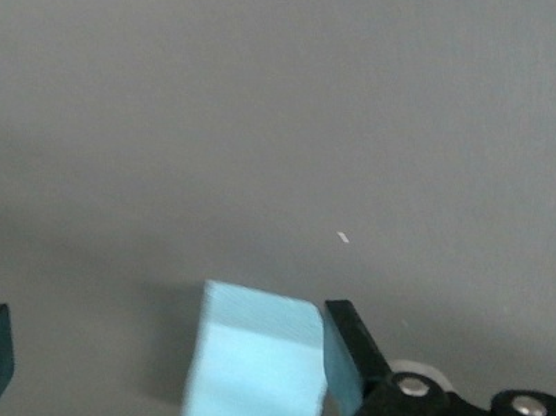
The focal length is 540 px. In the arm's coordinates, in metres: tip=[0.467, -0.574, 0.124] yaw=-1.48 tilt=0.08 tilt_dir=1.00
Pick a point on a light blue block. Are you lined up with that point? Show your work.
Light blue block: at (256, 383)
Spot straight below the gripper: (200, 237)
Offset right in the picture ≈ 0.029 m
Offset up in the picture ≈ -0.077 m
Picture right, in the arm's axes = (cos(yaw), sin(yaw)) = (cos(-1.48), sin(-1.48)) = (0.091, -0.996)
Picture up, in the arm's axes = (-sin(yaw), cos(yaw)) = (0.996, 0.091)
Move = offset right × picture right + offset up × picture up = 0.029 × (0.091, -0.996) + (-0.077) × (0.996, 0.091) = (-0.074, -0.036) m
Target = tip + move = (0.467, -0.574) + (-0.074, -0.036) = (0.393, -0.610) m
Length of the move = √((-0.074)² + (-0.036)²) = 0.082 m
Lined up (within 0.02 m)? 0.082 ≥ 0.02, so no
